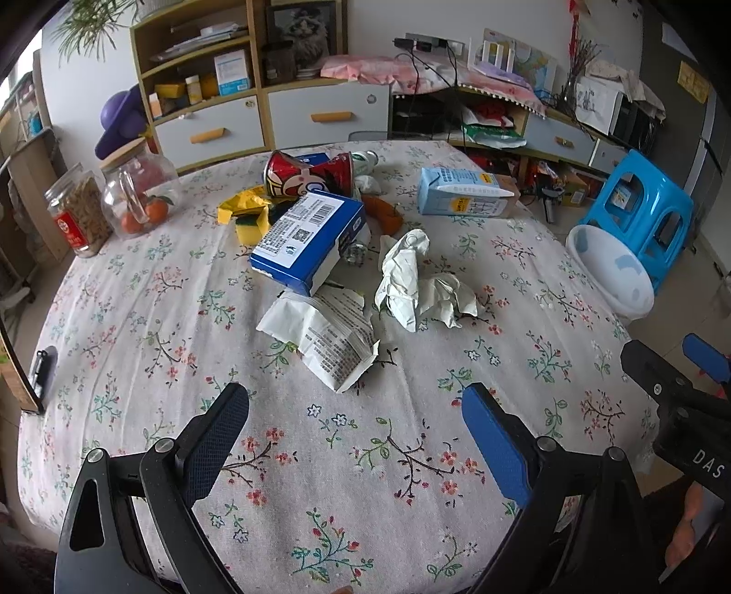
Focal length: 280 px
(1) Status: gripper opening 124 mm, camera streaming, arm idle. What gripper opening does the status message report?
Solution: 124 mm
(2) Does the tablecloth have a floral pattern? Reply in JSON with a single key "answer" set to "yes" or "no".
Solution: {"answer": "yes"}
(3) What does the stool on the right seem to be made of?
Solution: The stool seems to be made of plastic.
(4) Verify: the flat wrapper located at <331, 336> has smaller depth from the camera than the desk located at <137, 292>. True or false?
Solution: True.
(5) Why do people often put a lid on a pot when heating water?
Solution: A lid keeps the heat in, so the water boils sooner.
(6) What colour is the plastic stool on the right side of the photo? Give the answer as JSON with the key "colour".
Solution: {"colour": "blue"}
